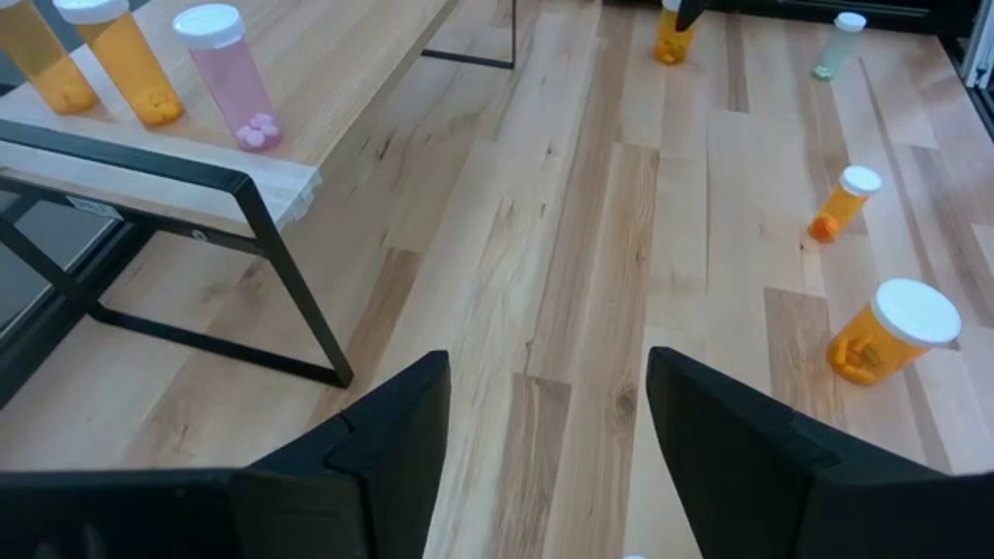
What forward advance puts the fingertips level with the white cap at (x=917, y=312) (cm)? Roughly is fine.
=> 18 centimetres
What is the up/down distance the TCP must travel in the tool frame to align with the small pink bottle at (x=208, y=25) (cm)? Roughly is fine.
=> 9 centimetres up
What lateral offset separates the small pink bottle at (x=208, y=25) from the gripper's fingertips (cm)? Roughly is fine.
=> 13 centimetres to the left
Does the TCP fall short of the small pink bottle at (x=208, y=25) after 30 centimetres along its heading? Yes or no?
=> no
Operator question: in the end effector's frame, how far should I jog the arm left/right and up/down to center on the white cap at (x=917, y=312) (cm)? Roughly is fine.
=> 24 centimetres to the right, 6 centimetres down
